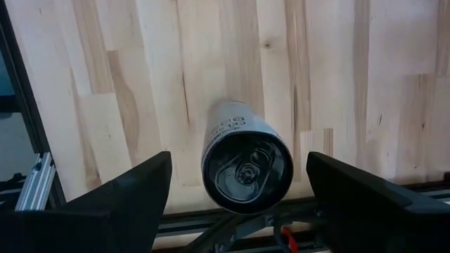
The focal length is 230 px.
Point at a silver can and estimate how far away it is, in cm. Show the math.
Pixel: (246, 158)
Endpoints: (202, 152), (292, 164)
Size in pixels = sqrt((292 - 202)**2 + (164 - 152)**2) = 91 px
Real size ~ 5.3 cm
Distance = focal length * real size / size in pixels = 230 * 5.3 / 91 = 13.4 cm
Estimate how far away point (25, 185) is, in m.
0.27
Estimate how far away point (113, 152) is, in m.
0.29
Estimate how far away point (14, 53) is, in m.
0.26
